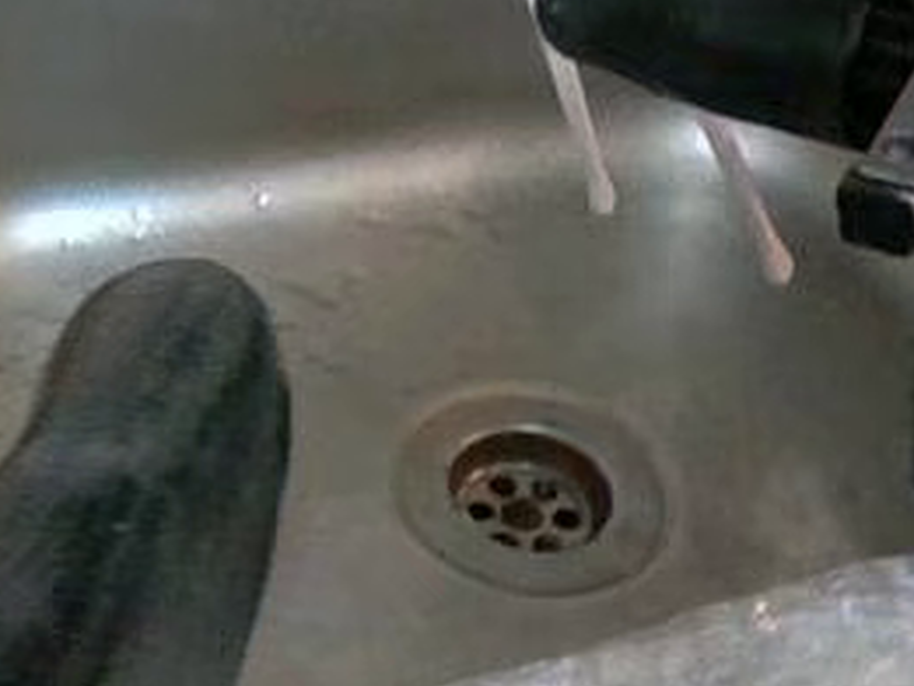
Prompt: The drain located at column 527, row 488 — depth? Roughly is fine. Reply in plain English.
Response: The range from the camera to the drain located at column 527, row 488 is 44 cm.

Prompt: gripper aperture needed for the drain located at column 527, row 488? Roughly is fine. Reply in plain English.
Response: Width-wise, the drain located at column 527, row 488 comes in at 8 cm.

